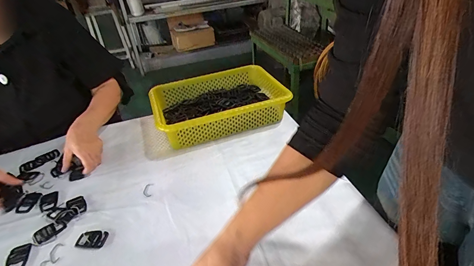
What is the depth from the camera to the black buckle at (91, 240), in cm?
52.4
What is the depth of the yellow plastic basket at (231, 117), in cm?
81.4
